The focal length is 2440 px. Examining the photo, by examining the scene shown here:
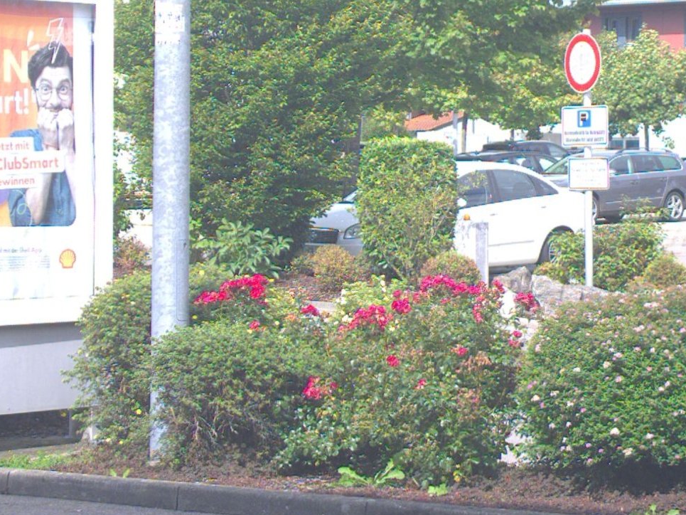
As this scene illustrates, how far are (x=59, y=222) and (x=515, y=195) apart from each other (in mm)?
16415

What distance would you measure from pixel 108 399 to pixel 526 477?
351 cm

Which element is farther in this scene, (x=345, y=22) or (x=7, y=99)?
(x=345, y=22)

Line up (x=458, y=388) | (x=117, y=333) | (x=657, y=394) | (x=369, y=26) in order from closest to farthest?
(x=657, y=394), (x=458, y=388), (x=117, y=333), (x=369, y=26)

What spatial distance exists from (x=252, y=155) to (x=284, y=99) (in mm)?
794

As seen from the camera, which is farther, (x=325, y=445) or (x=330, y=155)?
(x=330, y=155)

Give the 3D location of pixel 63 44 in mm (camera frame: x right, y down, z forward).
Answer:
(-1568, -1187, 13646)

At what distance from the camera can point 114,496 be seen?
11.2 metres

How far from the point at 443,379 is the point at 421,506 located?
2.35 ft

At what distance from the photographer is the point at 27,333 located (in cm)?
1355

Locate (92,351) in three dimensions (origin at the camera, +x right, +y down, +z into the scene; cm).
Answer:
(-143, 53, 1387)

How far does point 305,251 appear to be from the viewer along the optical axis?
91.0ft

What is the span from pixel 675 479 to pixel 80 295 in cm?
427

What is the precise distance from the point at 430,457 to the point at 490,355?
1.77 ft

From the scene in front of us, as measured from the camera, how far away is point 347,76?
86.8 feet

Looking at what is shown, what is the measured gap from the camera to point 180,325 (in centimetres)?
1215

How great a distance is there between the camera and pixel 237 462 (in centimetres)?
1172

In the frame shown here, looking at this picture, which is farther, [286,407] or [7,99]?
[7,99]

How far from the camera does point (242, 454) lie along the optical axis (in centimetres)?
1178

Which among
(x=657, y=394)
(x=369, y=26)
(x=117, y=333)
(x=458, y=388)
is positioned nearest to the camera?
(x=657, y=394)

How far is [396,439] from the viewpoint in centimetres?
1116

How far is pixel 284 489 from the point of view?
37.1ft

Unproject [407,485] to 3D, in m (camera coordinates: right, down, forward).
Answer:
(0.30, 1.05, 11.30)
